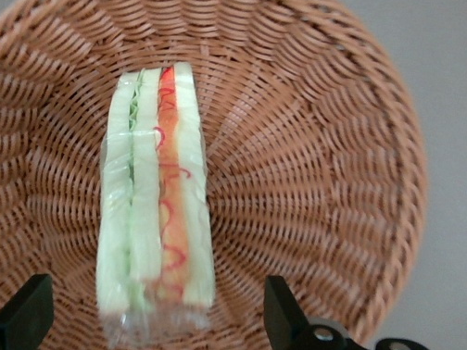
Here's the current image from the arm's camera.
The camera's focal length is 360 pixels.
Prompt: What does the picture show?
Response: A long sandwich-like item in clear wrap lies in a round, brown wicker basket, with gripper fingers at the bottom edge.

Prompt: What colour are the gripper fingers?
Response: The gripper fingers are black.

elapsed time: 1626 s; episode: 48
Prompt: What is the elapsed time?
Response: 1626 seconds

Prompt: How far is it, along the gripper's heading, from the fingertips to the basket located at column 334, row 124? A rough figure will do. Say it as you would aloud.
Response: eight centimetres

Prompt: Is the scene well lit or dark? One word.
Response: Well-lit

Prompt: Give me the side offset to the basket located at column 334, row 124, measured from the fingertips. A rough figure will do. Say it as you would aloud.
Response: right: eleven centimetres

